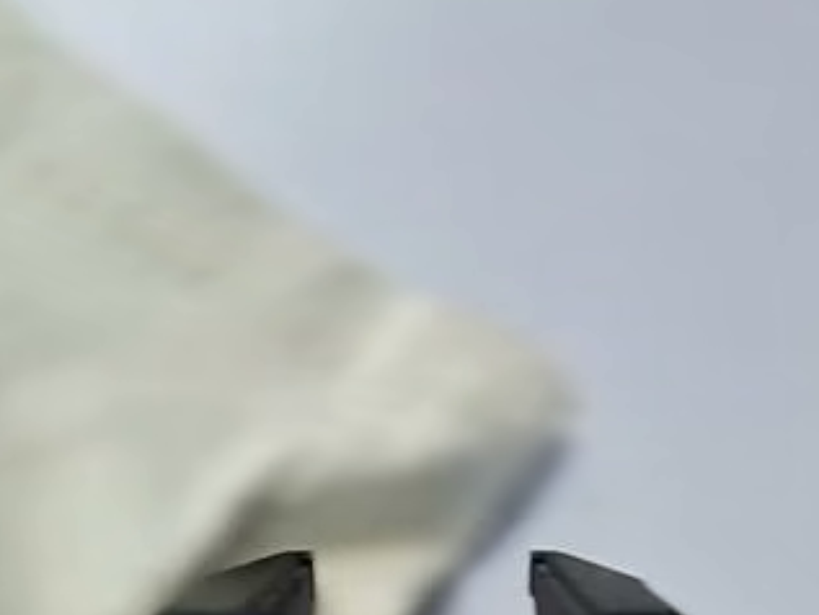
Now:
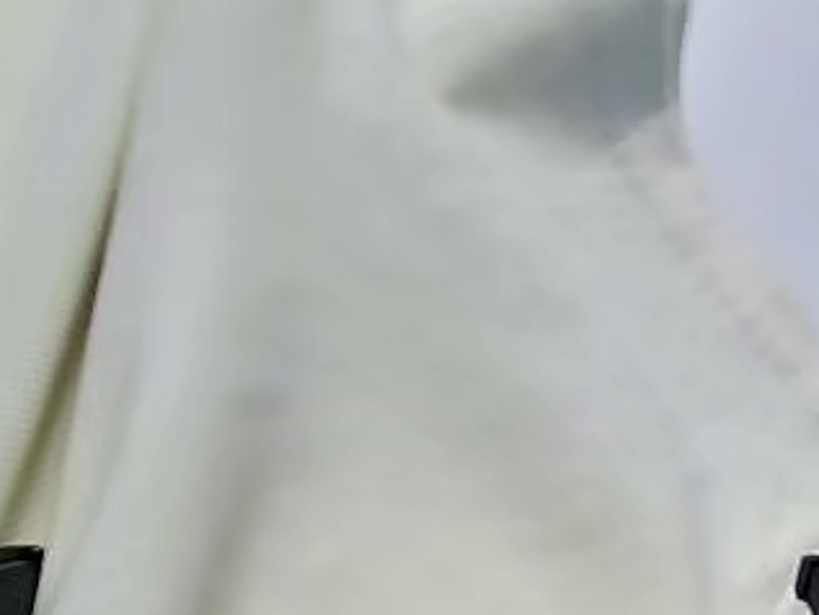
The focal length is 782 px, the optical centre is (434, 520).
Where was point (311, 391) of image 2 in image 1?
out of view
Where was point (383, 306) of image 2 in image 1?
out of view
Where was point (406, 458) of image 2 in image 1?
out of view
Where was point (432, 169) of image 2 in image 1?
out of view
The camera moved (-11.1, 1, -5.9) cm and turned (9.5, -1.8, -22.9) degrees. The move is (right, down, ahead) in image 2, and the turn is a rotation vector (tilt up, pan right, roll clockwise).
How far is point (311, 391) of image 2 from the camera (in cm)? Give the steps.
Same point in image 1: out of view, so can't triangulate
Depth ≈ 11.0 cm
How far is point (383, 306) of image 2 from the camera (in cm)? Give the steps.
Same point in image 1: out of view, so can't triangulate
Depth ≈ 12.1 cm
